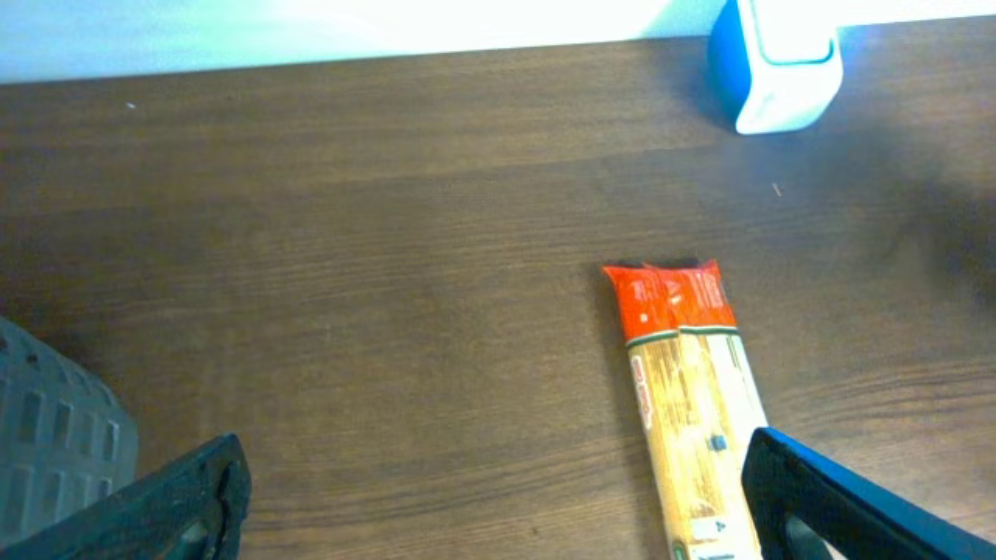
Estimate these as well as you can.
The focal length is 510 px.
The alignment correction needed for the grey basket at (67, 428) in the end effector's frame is 22.3 centimetres left and 11.0 centimetres down.
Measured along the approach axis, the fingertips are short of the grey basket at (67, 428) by 12.7 centimetres.
